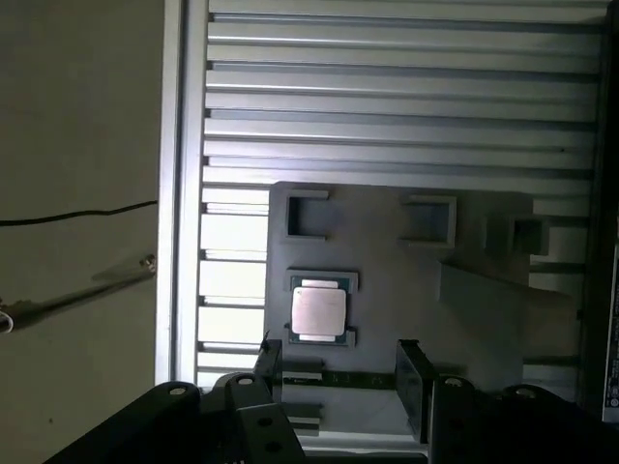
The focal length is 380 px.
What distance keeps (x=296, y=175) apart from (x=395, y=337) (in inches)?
6.22

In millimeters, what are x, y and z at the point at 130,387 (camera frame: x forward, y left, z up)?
(1161, 552, -461)

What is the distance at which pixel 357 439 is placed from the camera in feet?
1.078

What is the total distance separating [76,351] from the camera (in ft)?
3.811

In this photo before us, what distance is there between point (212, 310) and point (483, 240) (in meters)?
0.234

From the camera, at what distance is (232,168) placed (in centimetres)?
32.0

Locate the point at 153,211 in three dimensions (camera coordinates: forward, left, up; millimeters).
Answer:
(1133, 467, 76)

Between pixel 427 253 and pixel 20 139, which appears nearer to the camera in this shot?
pixel 427 253

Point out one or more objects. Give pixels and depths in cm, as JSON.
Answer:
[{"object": "cpu", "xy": [318, 311], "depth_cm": 30.1}, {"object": "grey tray", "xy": [387, 291], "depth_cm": 31.5}]

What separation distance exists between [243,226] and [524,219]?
0.712 feet

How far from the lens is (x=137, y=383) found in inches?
45.63

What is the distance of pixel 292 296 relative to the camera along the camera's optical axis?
30.2 cm

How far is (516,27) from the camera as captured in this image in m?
0.311

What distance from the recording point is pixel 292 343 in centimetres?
31.2

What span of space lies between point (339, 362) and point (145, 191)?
991 millimetres

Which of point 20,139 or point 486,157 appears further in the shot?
point 20,139

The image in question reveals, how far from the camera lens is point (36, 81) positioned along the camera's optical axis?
112.2cm
